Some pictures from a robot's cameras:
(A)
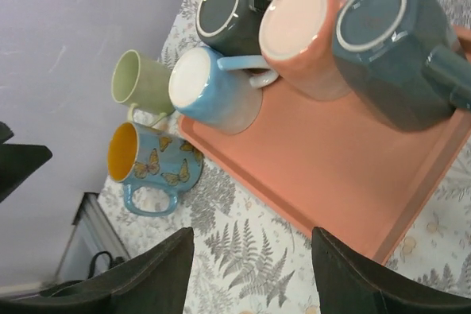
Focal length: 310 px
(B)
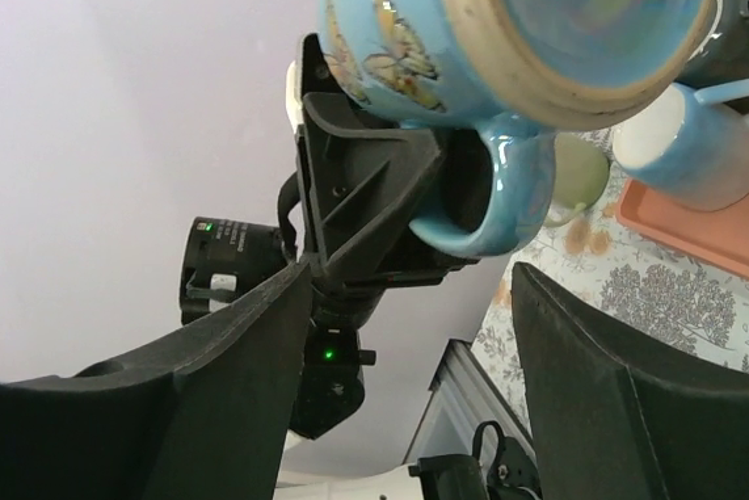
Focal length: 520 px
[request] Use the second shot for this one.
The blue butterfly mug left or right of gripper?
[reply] right
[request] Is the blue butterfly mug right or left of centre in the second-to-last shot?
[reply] left
